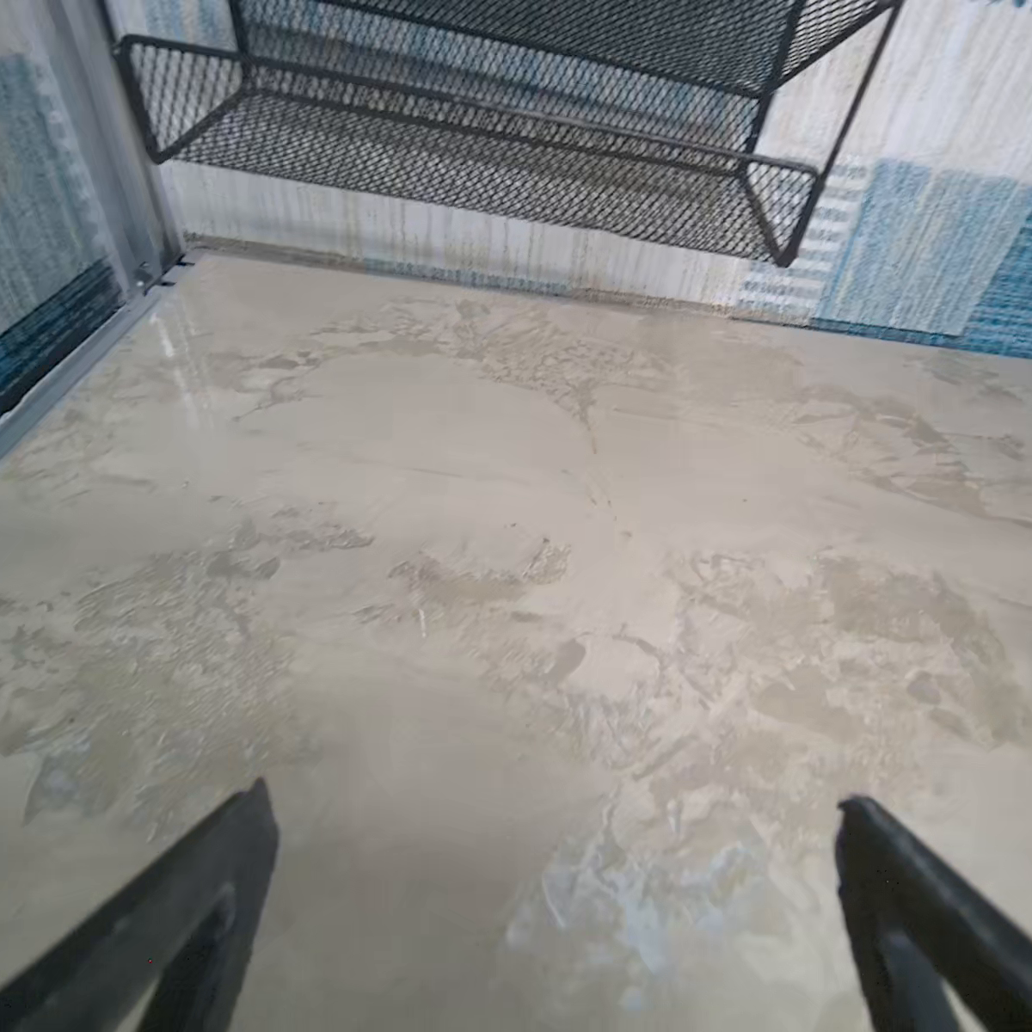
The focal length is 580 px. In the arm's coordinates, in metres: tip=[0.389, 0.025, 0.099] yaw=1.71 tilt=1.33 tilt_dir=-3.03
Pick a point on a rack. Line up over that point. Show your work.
Rack: at (582, 113)
Going straight down, the gripper lands at: (508, 976)
Offset right in the image ≈ 0.020 m
Offset up in the image ≈ 0.381 m
Image right, in the arm's axes = (cos(yaw), sin(yaw)) = (cos(1.71), sin(1.71)) = (-0.139, 0.990)
Image up, in the arm's axes = (-sin(yaw), cos(yaw)) = (-0.990, -0.139)
Move = offset right * image right + offset up * image up = 0.020 * (-0.139, 0.990) + 0.381 * (-0.990, -0.139) = (-0.380, -0.033) m
Target = tip + move = (0.389, 0.025) + (-0.380, -0.033) = (0.009, -0.008) m
Length of the move = sqrt((-0.380)^2 + (-0.033)^2) = 0.381 m
Lined up before moving (within 0.02 m)? 0.381 >= 0.02, so no
